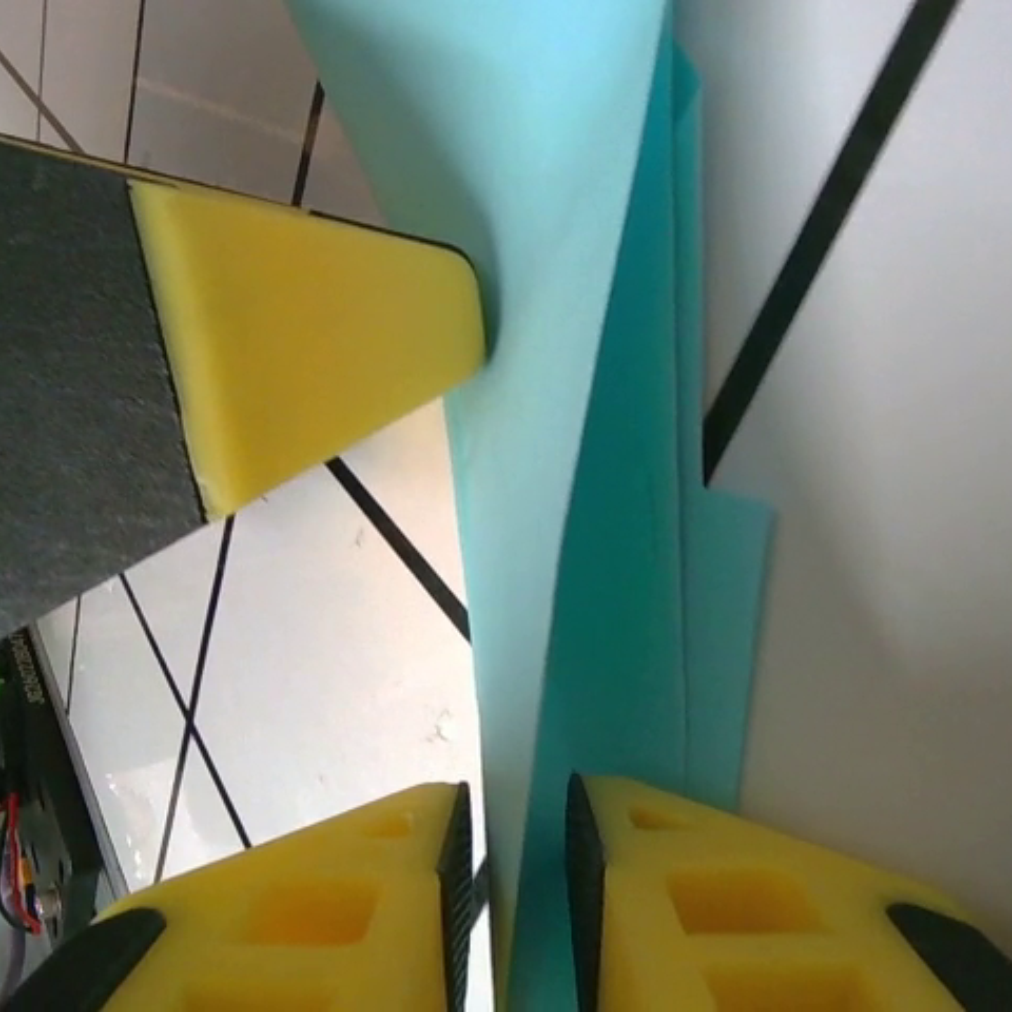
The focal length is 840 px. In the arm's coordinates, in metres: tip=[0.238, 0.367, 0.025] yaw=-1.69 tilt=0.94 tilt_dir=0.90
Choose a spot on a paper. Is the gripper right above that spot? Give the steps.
Paper: pixel (496, 117)
Spot straight below the gripper: (543, 814)
Gap right in the image ≈ -0.010 m
Gap up in the image ≈ 0.083 m
Image right, in the arm's axes = (cos(yaw), sin(yaw)) = (cos(-1.69), sin(-1.69)) = (-0.119, -0.993)
Image up, in the arm's axes = (-sin(yaw), cos(yaw)) = (0.993, -0.119)
Move = gap right × image right + gap up × image up = -0.010 × (-0.119, -0.993) + 0.083 × (0.993, -0.119) = (0.084, 0.000) m
Goal = tip + move = (0.238, 0.367) + (0.084, 0.000) = (0.322, 0.367) m
Length of the move = √(0.084² + 0.000²) = 0.084 m
Lined up (within 0.02 m)? 0.084 ≥ 0.02, so no
